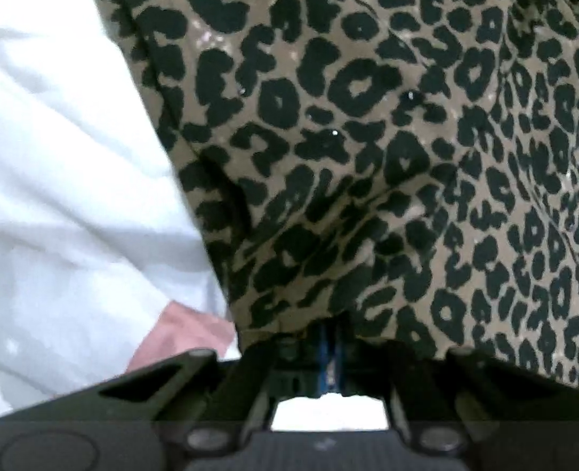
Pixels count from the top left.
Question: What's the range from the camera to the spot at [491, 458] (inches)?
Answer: 1.8 inches

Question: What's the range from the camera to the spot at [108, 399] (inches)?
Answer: 2.7 inches

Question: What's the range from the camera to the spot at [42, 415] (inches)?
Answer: 2.3 inches

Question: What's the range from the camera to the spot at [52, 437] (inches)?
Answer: 2.1 inches

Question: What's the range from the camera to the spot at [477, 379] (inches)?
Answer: 2.9 inches

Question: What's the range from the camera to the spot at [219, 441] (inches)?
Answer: 2.3 inches

